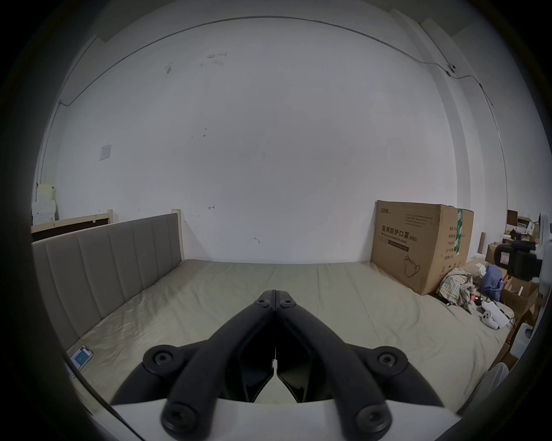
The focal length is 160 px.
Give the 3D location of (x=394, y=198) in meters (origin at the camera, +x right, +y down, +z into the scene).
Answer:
(0.994, -0.193, 1.133)

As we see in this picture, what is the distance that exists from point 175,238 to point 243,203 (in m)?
0.56

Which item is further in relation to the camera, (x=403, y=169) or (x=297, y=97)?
(x=403, y=169)

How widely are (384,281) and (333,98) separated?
1.40 meters

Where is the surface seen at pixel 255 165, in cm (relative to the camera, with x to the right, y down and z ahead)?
(-14.8, -38.5, 108.3)

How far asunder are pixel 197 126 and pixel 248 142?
1.473 ft

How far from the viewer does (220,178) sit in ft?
3.57

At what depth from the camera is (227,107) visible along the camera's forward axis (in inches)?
39.93

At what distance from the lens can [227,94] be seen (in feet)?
3.27

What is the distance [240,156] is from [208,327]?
1033 mm

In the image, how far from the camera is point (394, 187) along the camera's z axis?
112.2 cm

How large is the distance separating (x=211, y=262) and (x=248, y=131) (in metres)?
0.99

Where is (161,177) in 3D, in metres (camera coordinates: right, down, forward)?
(-0.922, -0.347, 1.065)

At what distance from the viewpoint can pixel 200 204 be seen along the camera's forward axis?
1106mm

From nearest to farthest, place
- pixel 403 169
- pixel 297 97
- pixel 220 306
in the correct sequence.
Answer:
pixel 220 306
pixel 297 97
pixel 403 169

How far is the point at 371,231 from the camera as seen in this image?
1.17 metres

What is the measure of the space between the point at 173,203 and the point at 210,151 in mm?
490

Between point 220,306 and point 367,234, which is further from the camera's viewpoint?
point 367,234

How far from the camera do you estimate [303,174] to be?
1100mm

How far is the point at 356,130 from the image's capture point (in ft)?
3.48

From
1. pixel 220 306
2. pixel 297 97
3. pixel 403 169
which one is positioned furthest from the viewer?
pixel 403 169

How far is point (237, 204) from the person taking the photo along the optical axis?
3.657ft
